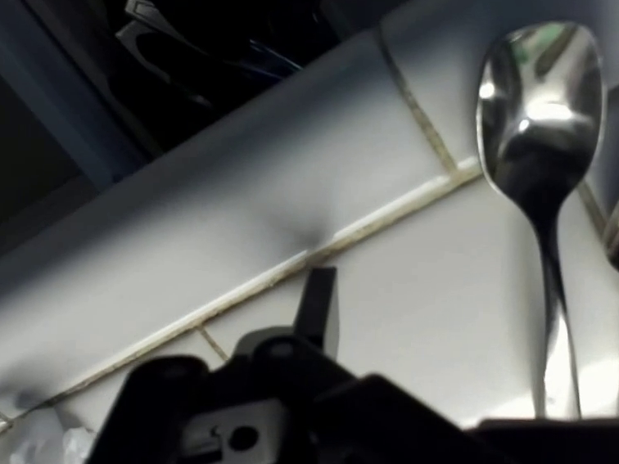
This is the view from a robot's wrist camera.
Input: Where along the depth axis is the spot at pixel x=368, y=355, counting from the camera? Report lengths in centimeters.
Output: Maybe 17.6 cm.
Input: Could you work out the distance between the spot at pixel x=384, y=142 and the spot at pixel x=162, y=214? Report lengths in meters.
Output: About 0.061 m apart.
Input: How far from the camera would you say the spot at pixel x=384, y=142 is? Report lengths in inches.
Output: 5.8 in.
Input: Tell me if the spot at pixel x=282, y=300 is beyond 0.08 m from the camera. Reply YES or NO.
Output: YES
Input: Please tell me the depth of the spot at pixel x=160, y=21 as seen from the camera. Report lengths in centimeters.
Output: The depth is 27.6 cm.
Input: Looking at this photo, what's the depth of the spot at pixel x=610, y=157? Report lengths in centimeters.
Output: The depth is 14.3 cm.
